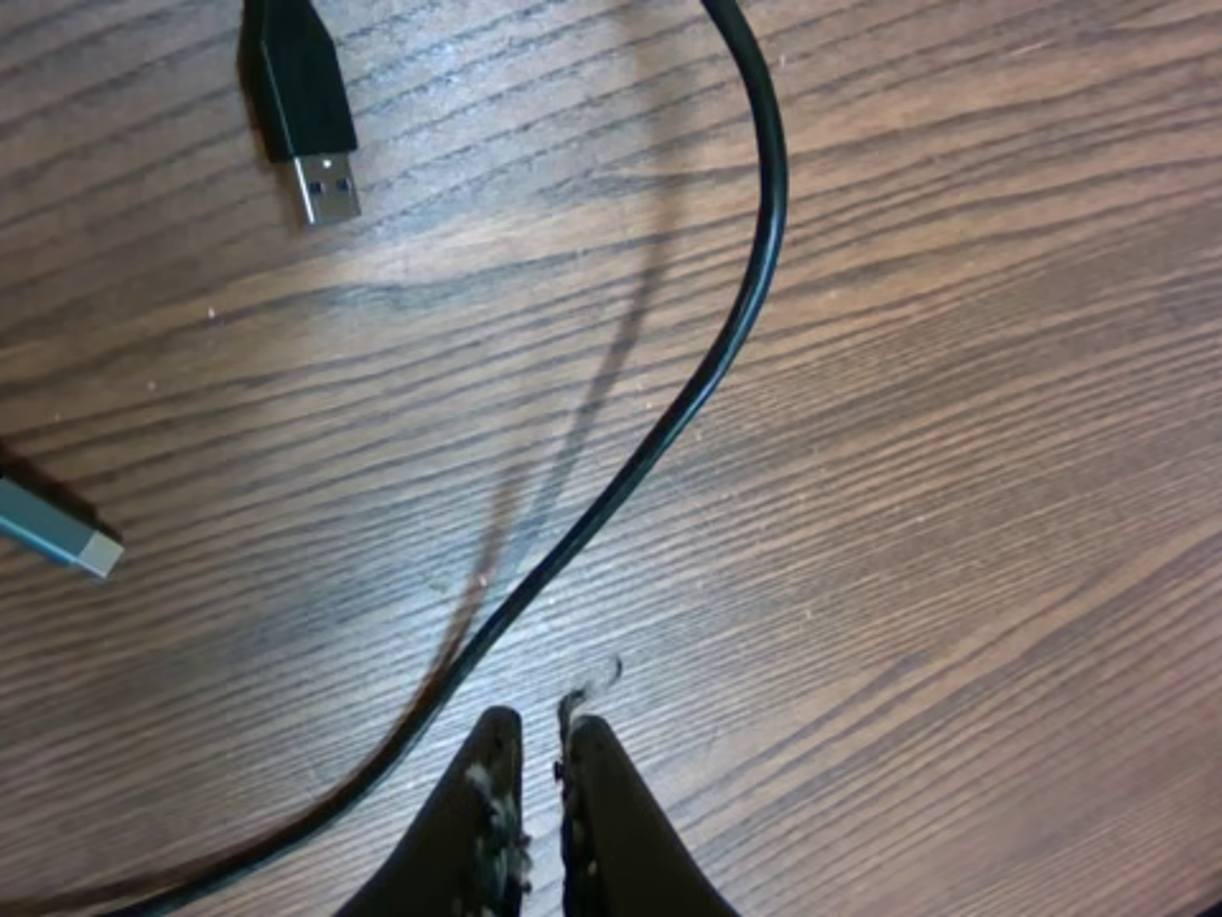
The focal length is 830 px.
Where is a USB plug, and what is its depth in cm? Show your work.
Location: (288, 54)
Edges: (258, 120), (347, 97)
Size in pixels = √((347 - 258)² + (120 - 97)²) = 92 px
True size ≈ 1.7 cm
Depth = focal length · true size / size in pixels = 830 · 1.7 / 92 = 15.3 cm
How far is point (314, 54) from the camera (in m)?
0.151
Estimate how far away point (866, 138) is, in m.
0.195
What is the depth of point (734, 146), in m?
0.187
